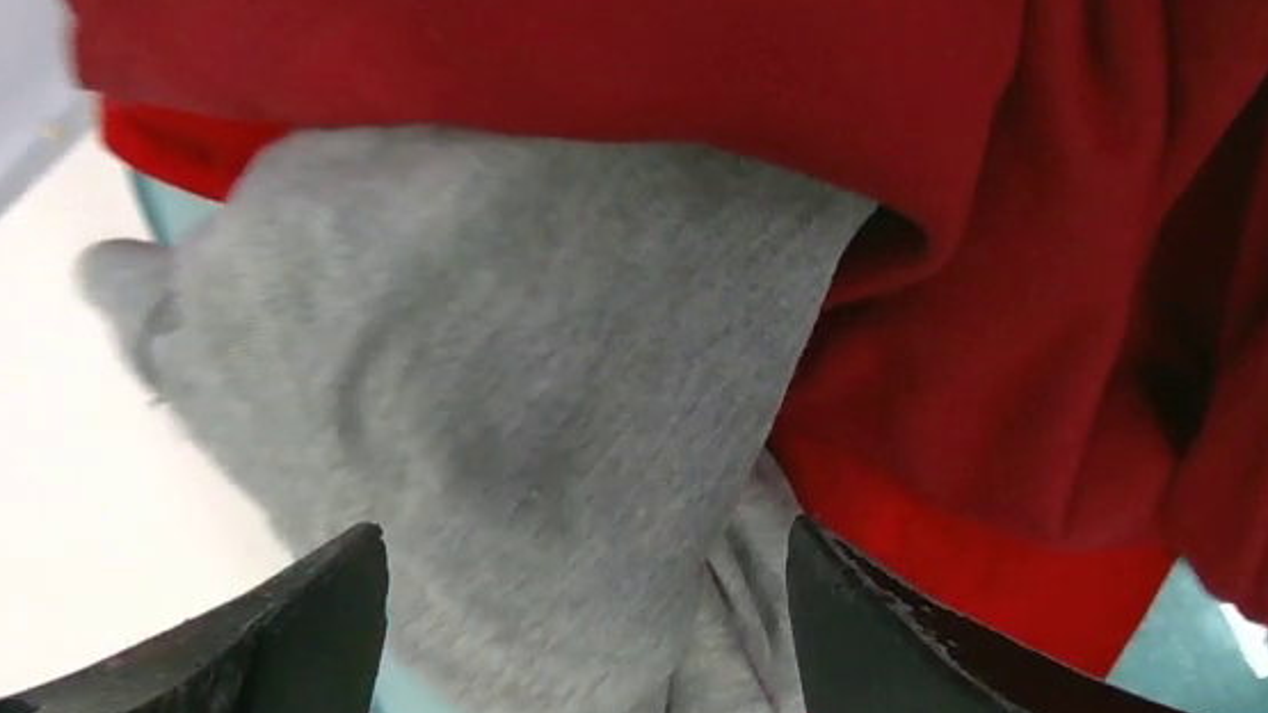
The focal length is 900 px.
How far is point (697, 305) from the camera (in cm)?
16.0
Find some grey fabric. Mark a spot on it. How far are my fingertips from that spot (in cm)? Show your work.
Where the fingertips would meet: pixel (589, 540), depth ≈ 14.9 cm
Grey fabric: pixel (508, 353), depth ≈ 16.1 cm
Forward = object depth - fingertip depth = 16.1 - 14.9 = 1.2 cm
Right of the fingertips ≈ -1.5 cm
Down from the fingertips ≈ -3.2 cm
Distance = sqrt(forward^2 + right^2 + down^2) = sqrt(1.2^2 + (-1.5)^2 + (-3.2)^2) = 3.7 cm
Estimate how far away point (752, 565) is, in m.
0.201
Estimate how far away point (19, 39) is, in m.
0.317
